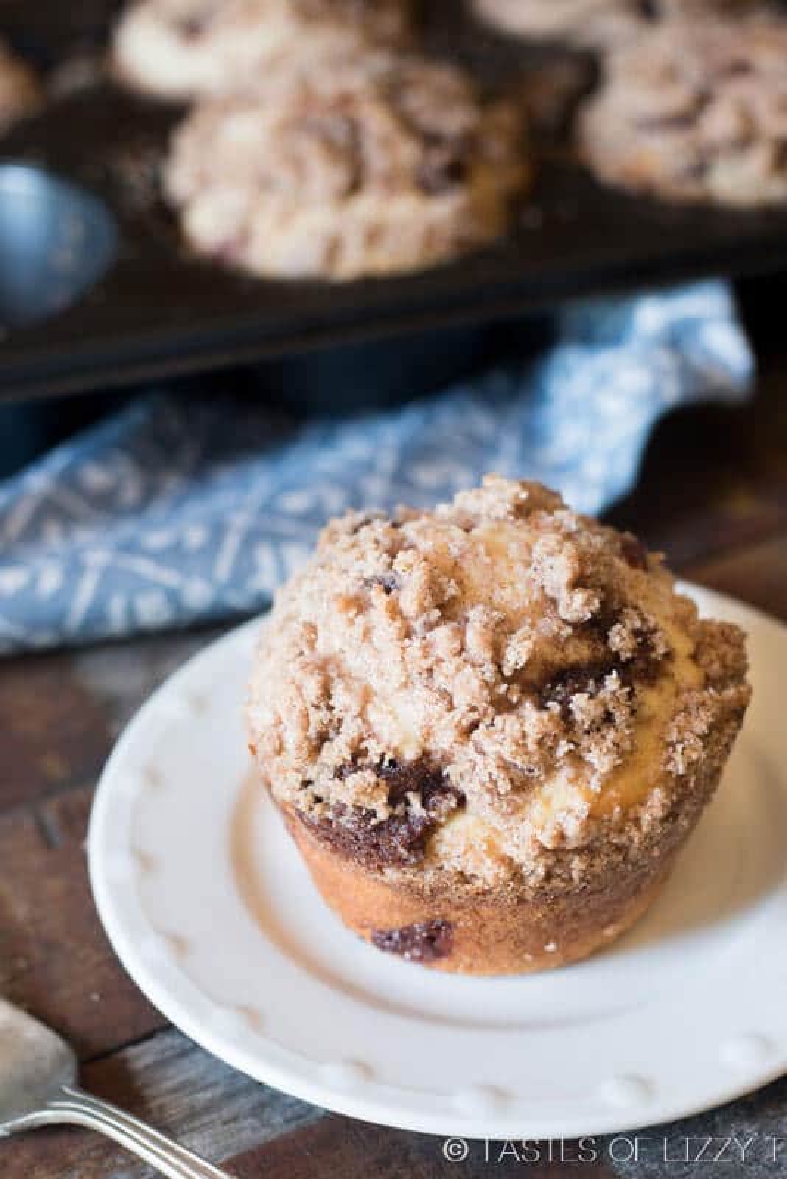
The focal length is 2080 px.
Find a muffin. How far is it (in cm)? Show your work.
Pixel: (490, 728)
Opposite edges: (326, 529), (644, 905)
Size in pixels = √((644 - 326)² + (905 - 529)²) = 492 px
Real size ≈ 8.6 cm
Distance from the camera = focal length × real size / size in pixels = 2080 × 8.6 / 492 = 36.4 cm
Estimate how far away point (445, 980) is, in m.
0.378
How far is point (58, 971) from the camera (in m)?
0.397
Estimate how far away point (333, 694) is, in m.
0.365
